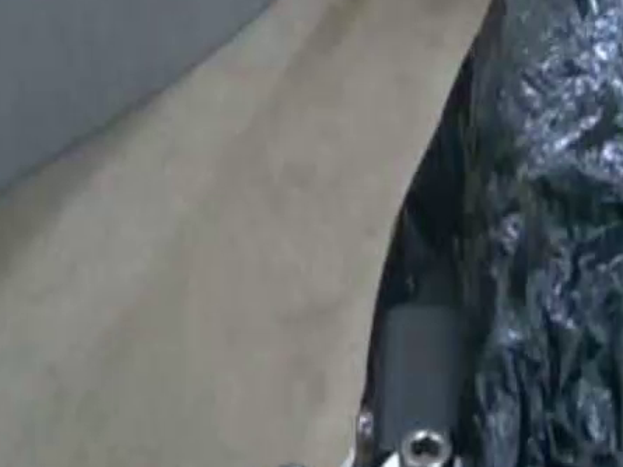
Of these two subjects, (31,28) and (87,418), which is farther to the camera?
(31,28)

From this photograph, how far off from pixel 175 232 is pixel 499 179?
673mm

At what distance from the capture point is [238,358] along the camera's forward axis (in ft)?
2.165

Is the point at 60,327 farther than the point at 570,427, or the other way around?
the point at 60,327

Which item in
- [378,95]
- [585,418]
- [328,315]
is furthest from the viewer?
[378,95]

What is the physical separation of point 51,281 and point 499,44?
0.639m

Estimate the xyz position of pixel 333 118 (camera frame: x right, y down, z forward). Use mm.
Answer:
(35, -115, 935)

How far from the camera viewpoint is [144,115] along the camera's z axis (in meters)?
0.877

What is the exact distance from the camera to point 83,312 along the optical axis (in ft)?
2.211

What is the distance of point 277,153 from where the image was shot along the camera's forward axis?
0.868 metres

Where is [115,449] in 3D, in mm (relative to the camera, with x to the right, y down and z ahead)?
(-156, 134, 588)

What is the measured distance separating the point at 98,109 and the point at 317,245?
10.80 inches

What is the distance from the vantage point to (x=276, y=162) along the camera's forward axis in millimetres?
855

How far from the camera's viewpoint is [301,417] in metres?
0.626

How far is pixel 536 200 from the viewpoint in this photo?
0.100 m

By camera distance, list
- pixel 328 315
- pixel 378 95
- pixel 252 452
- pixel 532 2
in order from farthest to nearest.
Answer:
pixel 378 95
pixel 328 315
pixel 252 452
pixel 532 2

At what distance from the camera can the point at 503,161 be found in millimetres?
106

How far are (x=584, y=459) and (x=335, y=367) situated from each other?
0.584 m

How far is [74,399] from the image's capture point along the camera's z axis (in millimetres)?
613

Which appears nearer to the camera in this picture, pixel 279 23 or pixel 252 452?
pixel 252 452

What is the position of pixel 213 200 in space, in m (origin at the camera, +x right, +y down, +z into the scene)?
(-0.104, -0.026, 0.798)

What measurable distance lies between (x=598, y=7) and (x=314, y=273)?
0.634 m

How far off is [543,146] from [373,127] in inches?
32.98
